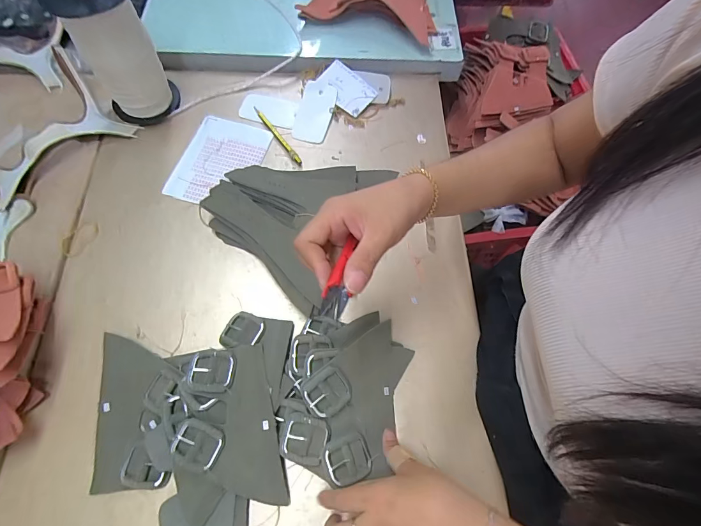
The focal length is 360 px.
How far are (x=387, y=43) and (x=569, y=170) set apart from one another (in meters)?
0.377

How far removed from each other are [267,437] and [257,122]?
0.442 m

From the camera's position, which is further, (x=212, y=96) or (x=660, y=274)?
(x=212, y=96)

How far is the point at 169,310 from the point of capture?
44.2 centimetres

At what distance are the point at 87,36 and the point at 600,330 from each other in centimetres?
58.5

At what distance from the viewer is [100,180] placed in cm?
50.9

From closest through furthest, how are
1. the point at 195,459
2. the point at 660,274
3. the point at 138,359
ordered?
the point at 660,274 < the point at 195,459 < the point at 138,359

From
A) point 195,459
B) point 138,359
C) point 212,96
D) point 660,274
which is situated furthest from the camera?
point 212,96

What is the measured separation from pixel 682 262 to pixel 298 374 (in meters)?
0.332

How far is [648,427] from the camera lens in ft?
0.594

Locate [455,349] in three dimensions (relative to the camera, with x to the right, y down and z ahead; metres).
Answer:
(0.128, 0.105, 0.437)

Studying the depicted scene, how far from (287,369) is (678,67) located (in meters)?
0.397

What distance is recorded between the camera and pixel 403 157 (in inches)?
21.38

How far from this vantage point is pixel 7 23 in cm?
57.7

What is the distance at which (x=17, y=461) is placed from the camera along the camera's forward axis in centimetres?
37.4

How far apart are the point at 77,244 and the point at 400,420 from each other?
465 mm

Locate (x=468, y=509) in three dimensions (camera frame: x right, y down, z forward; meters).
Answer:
(0.094, 0.195, 0.284)

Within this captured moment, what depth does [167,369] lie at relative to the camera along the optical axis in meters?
0.404

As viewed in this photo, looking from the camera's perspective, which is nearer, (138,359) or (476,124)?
(138,359)

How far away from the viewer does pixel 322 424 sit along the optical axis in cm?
37.5

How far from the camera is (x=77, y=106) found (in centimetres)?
56.0

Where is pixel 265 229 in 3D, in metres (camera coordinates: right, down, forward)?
(-0.106, -0.042, 0.446)
